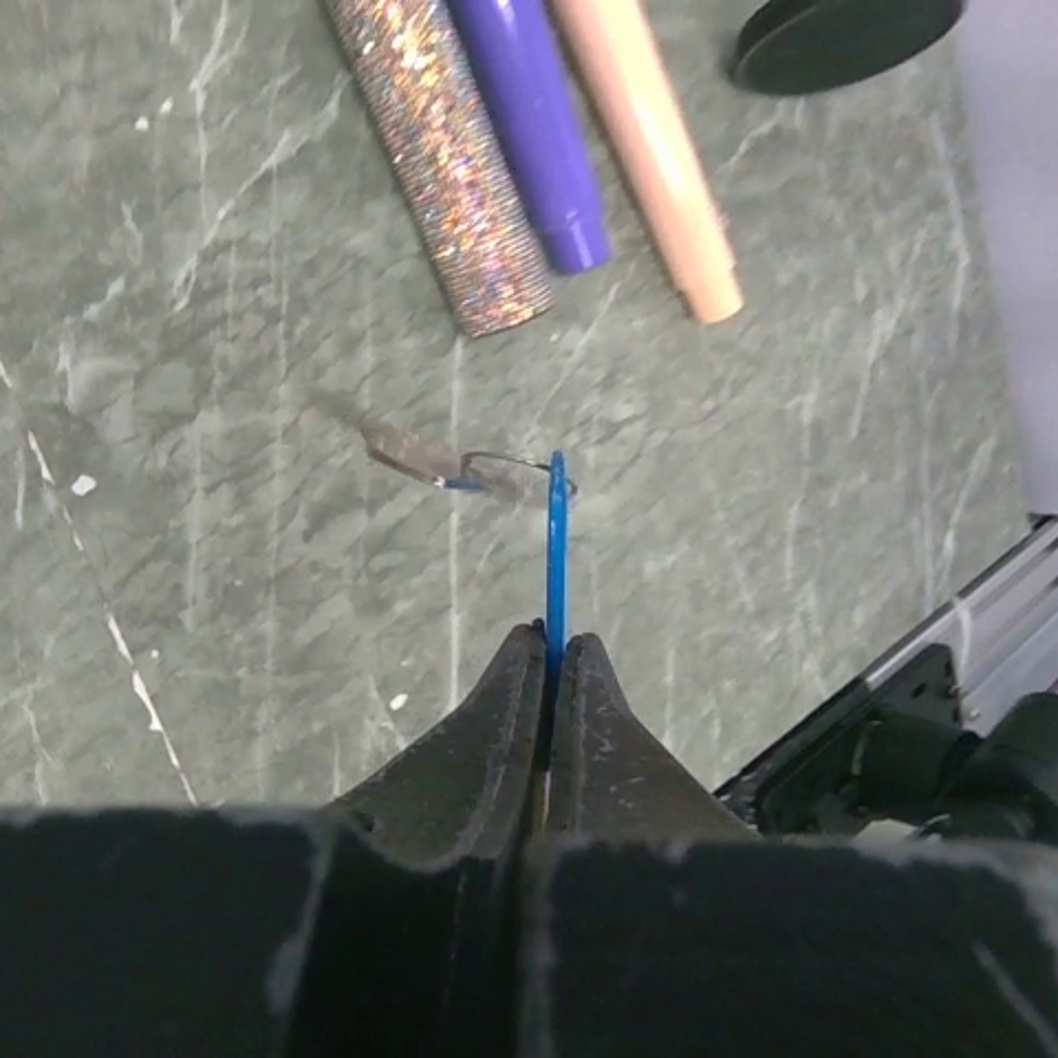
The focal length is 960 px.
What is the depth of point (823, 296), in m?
0.547
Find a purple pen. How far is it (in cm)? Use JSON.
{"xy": [547, 188], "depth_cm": 39.3}
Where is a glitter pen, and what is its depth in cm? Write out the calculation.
Pixel: (400, 42)
Edges: (396, 172), (492, 134)
Apparent size = sqrt((492 - 396)^2 + (172 - 134)^2) = 103 px
Actual size: about 3.9 cm
Depth = focal length * actual size / apparent size = 960 * 3.9 / 103 = 36.3 cm
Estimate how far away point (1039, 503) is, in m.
0.745
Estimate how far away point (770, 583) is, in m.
0.528
